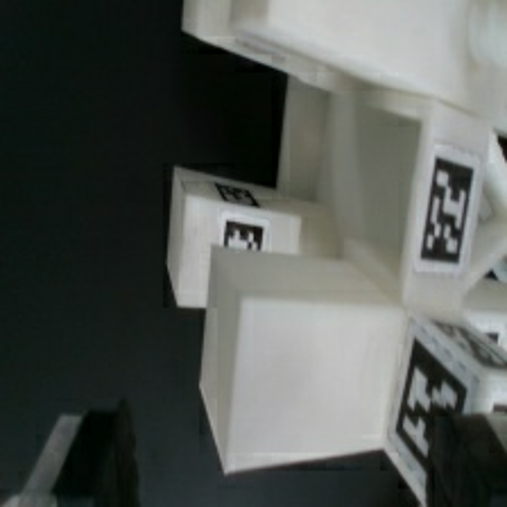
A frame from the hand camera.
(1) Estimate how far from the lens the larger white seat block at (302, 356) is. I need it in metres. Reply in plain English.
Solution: It's 0.110 meters away.
